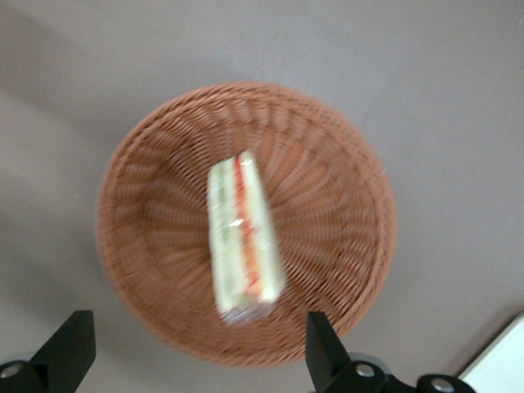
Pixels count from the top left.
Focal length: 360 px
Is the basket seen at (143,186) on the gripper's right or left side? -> left
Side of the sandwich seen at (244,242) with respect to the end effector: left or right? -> right
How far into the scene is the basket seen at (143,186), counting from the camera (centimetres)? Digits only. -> 38.6
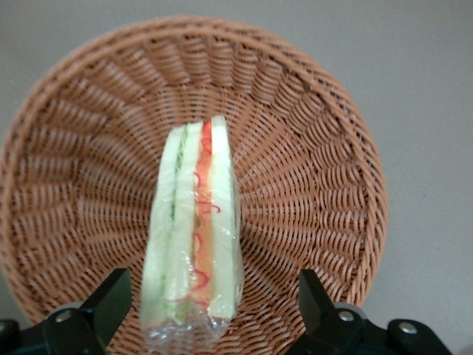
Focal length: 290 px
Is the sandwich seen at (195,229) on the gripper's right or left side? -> left
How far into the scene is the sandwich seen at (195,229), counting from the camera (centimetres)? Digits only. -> 16.0
